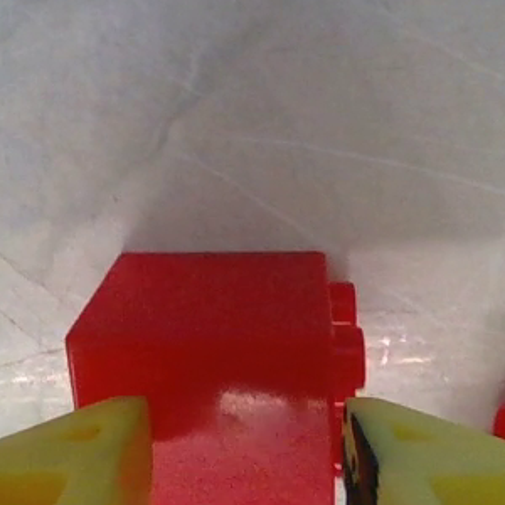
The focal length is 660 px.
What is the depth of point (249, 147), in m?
0.116
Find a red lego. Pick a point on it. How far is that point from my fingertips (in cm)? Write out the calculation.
Where the fingertips would meet: pixel (245, 431), depth: about 9.3 cm
Red lego: pixel (239, 344), depth: about 9.0 cm
Forward = object depth - fingertip depth = 9.0 - 9.3 = -0.3 cm
Right of the fingertips: about -0.1 cm
Down from the fingertips: about -1.3 cm
Distance = sqrt(forward^2 + right^2 + down^2) = sqrt((-0.3)^2 + (-0.1)^2 + (-1.3)^2) = 1.3 cm
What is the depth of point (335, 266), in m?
0.121
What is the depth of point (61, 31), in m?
0.112
